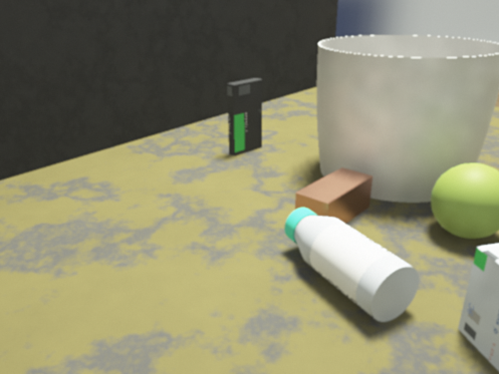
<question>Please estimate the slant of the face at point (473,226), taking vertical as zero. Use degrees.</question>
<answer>~17°</answer>
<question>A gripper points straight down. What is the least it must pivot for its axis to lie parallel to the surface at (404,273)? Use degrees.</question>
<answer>~0°</answer>
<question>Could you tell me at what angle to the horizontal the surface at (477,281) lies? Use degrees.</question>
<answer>~90°</answer>
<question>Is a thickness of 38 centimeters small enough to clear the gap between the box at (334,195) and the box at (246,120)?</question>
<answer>no</answer>
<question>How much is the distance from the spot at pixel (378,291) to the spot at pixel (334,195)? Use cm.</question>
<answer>~14 centimeters</answer>
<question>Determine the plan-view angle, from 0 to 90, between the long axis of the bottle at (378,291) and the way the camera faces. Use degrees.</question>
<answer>~29°</answer>
